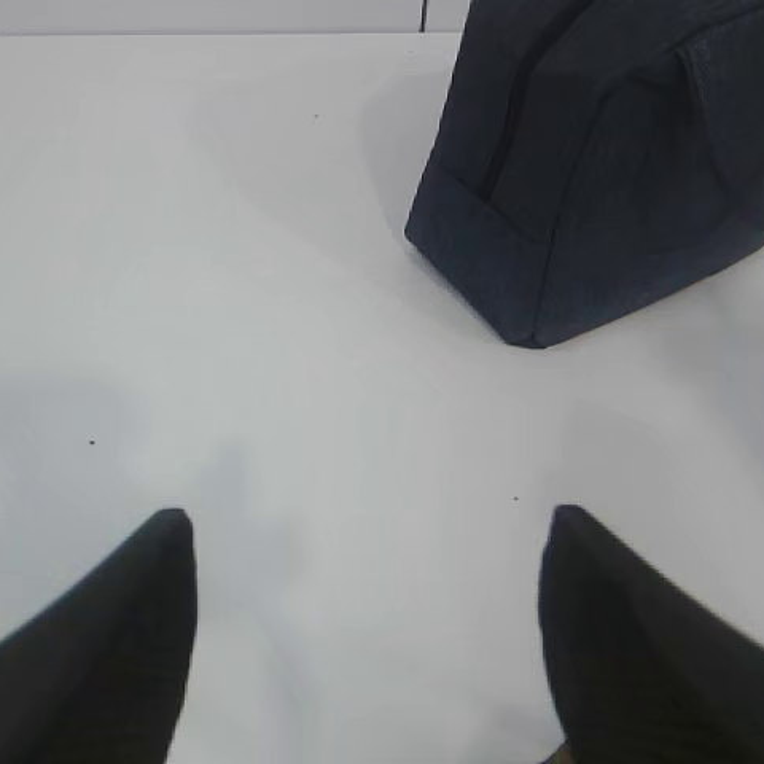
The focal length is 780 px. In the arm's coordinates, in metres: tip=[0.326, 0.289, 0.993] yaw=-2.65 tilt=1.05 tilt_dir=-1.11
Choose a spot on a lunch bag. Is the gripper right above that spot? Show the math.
Lunch bag: pixel (624, 159)
Spot straight below the gripper: below the picture
Error right in the picture ~ 0.134 m
Error up in the picture ~ 0.266 m
Picture right, in the arm's axes = (cos(yaw), sin(yaw)) = (cos(-2.65), sin(-2.65)) = (-0.882, -0.472)
Picture up, in the arm's axes = (-sin(yaw), cos(yaw)) = (0.472, -0.882)
Move = error right * picture right + error up * picture up = 0.134 * (-0.882, -0.472) + 0.266 * (0.472, -0.882) = (0.007, -0.298) m
New position = tip + move = (0.326, 0.289) + (0.007, -0.298) = (0.333, -0.009) m
Distance to move = sqrt(0.007**2 + (-0.298)**2) = 0.298 m
Lined up (within 0.02 m)? 0.298 >= 0.02, so no
